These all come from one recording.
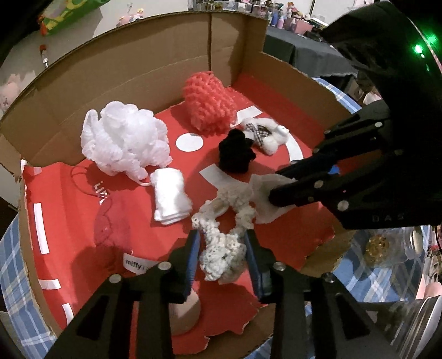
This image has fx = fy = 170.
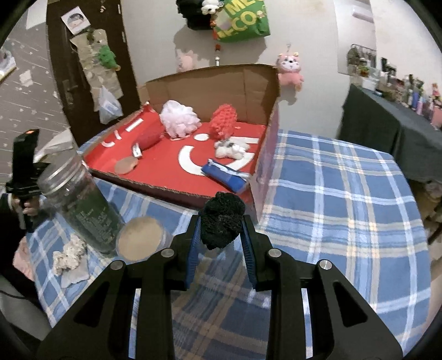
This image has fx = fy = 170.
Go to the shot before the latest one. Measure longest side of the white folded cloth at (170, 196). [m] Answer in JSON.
{"value_m": 0.05}
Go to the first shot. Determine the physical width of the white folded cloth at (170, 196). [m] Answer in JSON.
{"value_m": 0.03}
